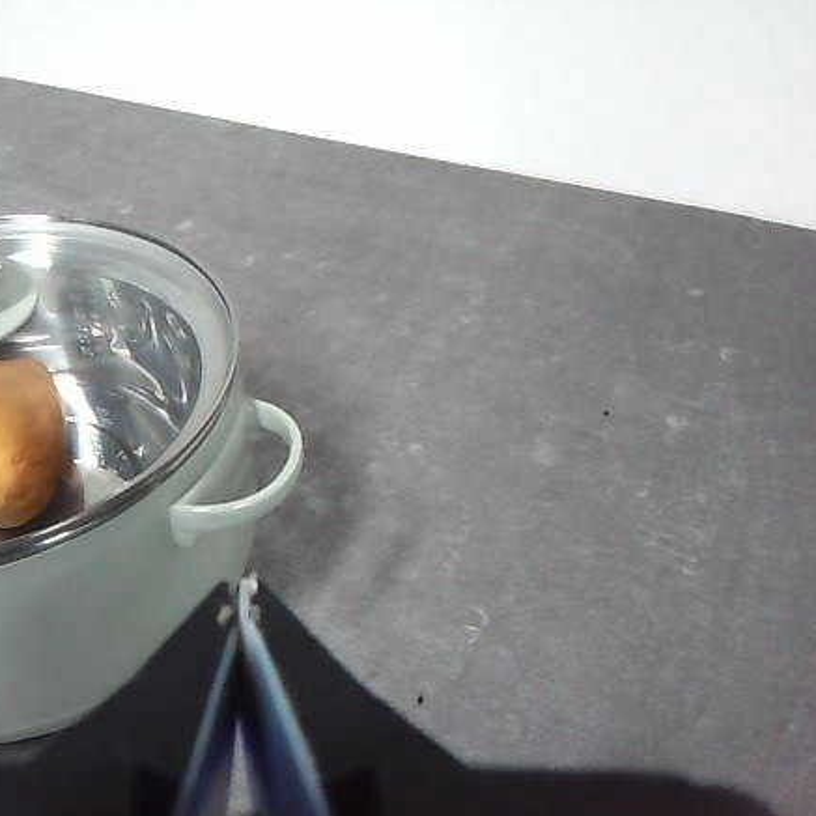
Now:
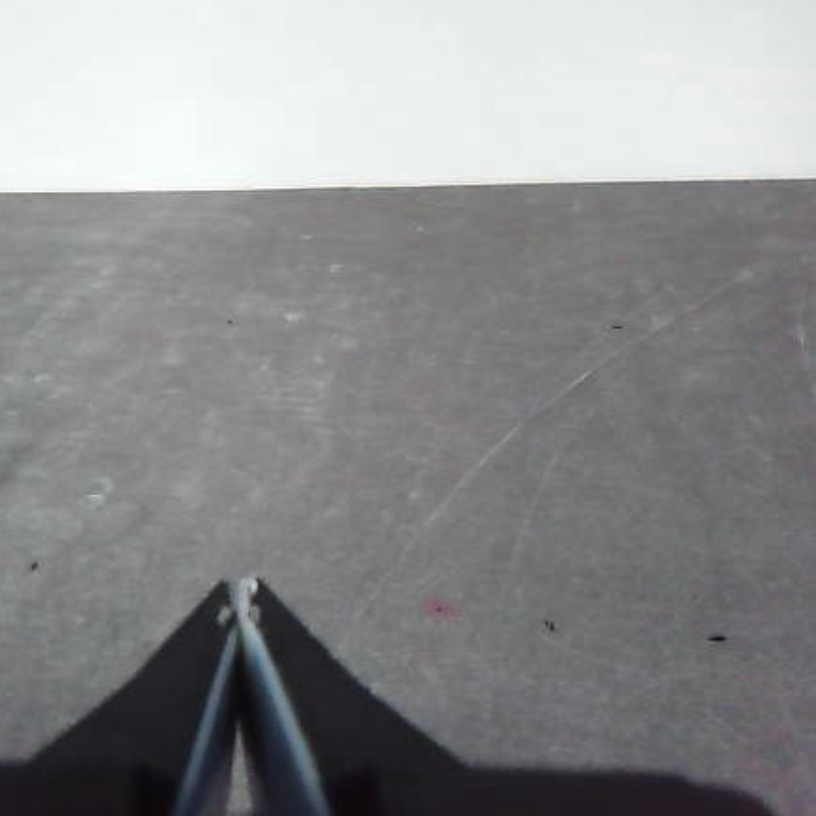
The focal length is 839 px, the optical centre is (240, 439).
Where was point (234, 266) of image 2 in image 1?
[612, 323]
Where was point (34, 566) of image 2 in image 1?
[421, 700]
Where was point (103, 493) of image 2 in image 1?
[479, 627]
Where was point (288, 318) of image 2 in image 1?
[670, 423]
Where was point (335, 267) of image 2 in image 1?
[727, 353]
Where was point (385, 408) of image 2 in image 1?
[771, 593]
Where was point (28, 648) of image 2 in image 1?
hidden
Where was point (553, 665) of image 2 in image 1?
out of view
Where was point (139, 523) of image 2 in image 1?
[514, 677]
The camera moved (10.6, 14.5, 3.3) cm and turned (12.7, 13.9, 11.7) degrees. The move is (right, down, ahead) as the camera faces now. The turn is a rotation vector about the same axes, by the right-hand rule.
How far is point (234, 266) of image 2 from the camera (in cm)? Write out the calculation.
Same point in image 1: (612, 323)
Lens distortion: small
Corrected for the turn = (612, 323) rotated by (-12.7, -13.9, -11.7) degrees = (376, 464)
Shift in y = 464 - 266 = 198 px
Pixels from centre = 464 - 439 = 25 px
Depth = (focal length · move down - pixels from centre · move ahead) / shift = (839 · 14.5 - 25 · 3.3) / 198 = (12165.5 - 82.5) / 198 = 12083 / 198 = 61.0 cm
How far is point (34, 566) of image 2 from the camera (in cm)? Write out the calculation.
Same point in image 1: (421, 700)
Lens distortion: small
Corrected for the turn = (421, 700) rotated by (-12.7, -13.9, -11.7) degrees = (294, 884)
Shift in y = 884 - 566 = 318 px
Pixels from centre = 884 - 439 = 445 px
Depth = (focal length · move down - pixels from centre · move ahead) / shift = (839 · 14.5 - 445 · 3.3) / 318 = (12165.5 - 1468.5) / 318 = 10697 / 318 = 33.6 cm
